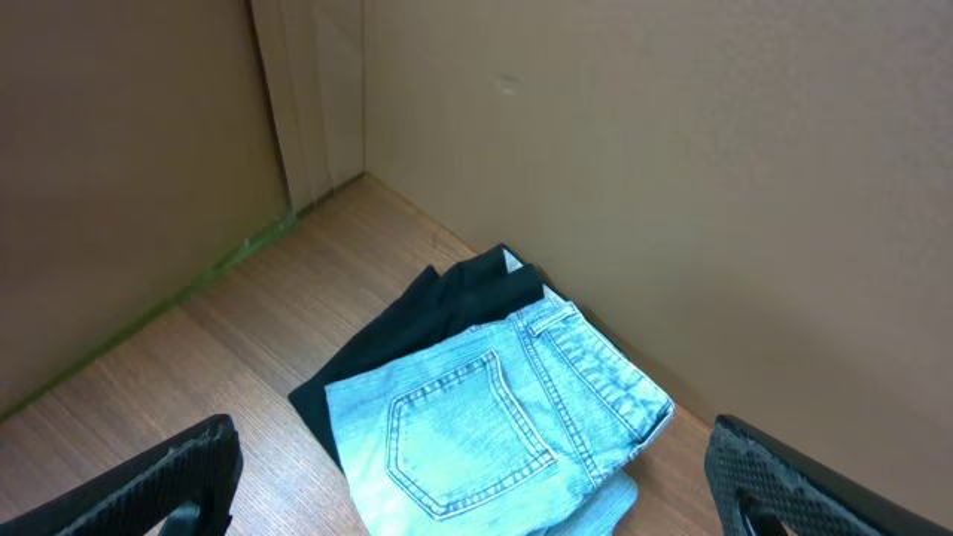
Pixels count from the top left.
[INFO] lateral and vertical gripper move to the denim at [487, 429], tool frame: 0.9 cm right; 23.7 cm down
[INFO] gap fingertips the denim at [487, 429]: 34.0 cm
